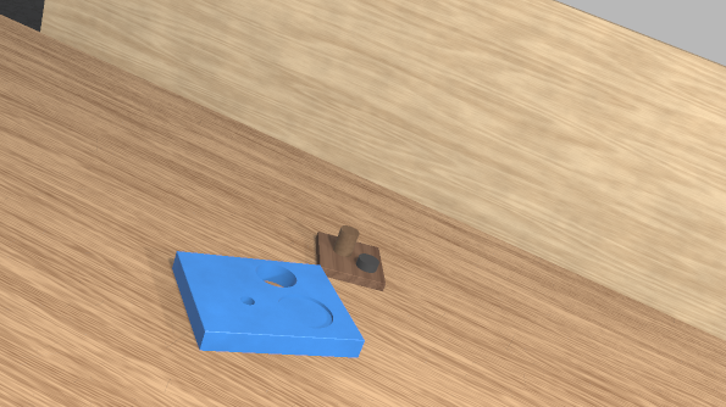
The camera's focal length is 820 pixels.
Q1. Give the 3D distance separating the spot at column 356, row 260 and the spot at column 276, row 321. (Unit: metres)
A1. approximately 0.20 m

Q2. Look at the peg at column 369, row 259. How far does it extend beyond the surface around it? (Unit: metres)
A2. approximately 0.01 m

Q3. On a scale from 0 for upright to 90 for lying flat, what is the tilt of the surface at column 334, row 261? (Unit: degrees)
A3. approximately 89 deg

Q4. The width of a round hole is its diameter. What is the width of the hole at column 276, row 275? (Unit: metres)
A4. approximately 0.04 m

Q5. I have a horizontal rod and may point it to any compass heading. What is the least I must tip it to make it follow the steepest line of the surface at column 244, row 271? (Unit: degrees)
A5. approximately 0 deg

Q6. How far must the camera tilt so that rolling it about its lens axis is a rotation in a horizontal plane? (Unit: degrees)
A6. approximately 68 deg

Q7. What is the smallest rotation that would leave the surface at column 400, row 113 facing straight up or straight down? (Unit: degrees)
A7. approximately 90 deg

